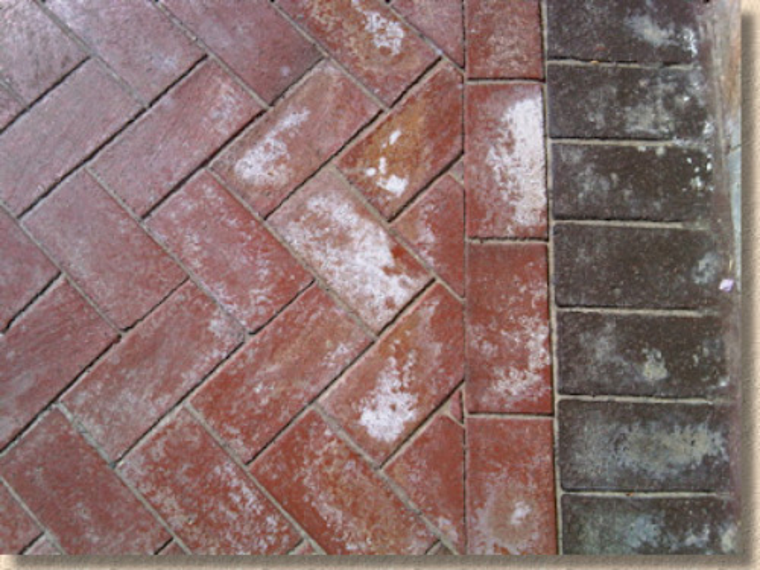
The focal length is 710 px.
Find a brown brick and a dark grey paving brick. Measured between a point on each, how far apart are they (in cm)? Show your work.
Brown brick: pixel (338, 494), depth ≈ 79.1 cm
Dark grey paving brick: pixel (648, 526), depth ≈ 78.6 cm
Difference across the image ≈ 34.6 cm
Depth difference = 79.1 - 78.6 = 0.5 cm
Distance = √(difference across the image² + depth difference²) = √(34.6² + 0.5²) = 34.6 cm
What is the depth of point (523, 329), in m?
0.804
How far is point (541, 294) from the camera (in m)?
0.807
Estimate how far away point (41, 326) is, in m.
0.816
